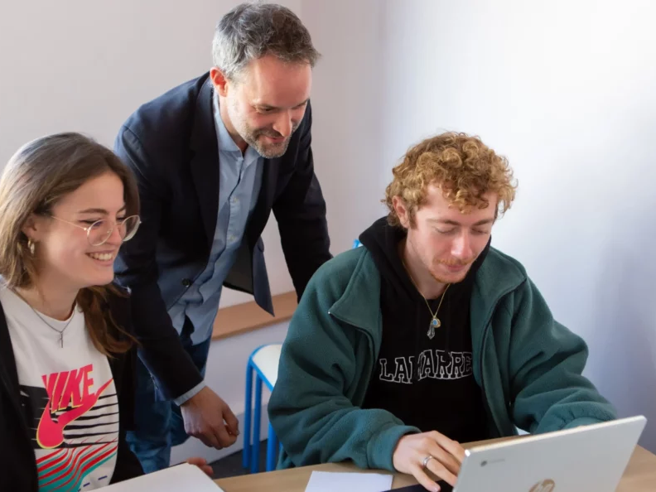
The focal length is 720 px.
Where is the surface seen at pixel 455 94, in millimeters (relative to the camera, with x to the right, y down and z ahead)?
(361, -429, 2049)

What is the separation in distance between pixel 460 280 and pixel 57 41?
1.45m

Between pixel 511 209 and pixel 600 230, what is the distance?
307 millimetres

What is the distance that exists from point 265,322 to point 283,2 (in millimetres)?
1187

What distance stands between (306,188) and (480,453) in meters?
1.03

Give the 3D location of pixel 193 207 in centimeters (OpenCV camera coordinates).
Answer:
(-30, -9, 161)

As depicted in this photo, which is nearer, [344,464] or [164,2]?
[344,464]

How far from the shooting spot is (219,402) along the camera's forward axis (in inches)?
62.6

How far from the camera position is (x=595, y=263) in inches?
65.9

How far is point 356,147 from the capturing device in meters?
2.58

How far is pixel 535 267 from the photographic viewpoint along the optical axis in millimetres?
1864

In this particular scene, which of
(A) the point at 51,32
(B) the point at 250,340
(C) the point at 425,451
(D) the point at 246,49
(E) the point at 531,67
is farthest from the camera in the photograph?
(B) the point at 250,340

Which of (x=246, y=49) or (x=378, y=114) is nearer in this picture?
(x=246, y=49)

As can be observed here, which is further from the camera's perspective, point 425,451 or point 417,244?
point 417,244

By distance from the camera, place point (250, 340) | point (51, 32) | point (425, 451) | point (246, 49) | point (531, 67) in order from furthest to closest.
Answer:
point (250, 340) > point (51, 32) > point (531, 67) > point (246, 49) > point (425, 451)

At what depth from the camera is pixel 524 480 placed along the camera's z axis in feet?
3.19

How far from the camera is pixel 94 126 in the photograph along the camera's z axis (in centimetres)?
230

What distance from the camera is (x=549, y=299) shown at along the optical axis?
1828mm

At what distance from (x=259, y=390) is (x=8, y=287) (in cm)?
107

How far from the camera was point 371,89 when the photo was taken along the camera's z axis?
2.45 metres

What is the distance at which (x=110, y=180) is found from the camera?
125 cm

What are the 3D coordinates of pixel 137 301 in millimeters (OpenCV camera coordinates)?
(-396, 115, 1521)

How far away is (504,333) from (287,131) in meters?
0.59
